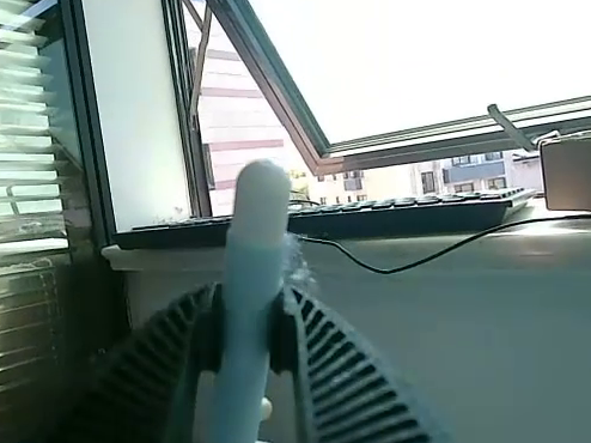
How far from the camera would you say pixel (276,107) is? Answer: About 99.2 cm from the camera.
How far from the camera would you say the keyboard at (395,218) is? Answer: About 43.5 cm from the camera.
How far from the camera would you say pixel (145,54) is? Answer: About 79.4 cm from the camera.
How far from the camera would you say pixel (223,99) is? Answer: About 91.3 cm from the camera.
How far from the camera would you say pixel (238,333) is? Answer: About 12.6 cm from the camera.
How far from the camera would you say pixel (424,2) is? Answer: About 78.2 cm from the camera.
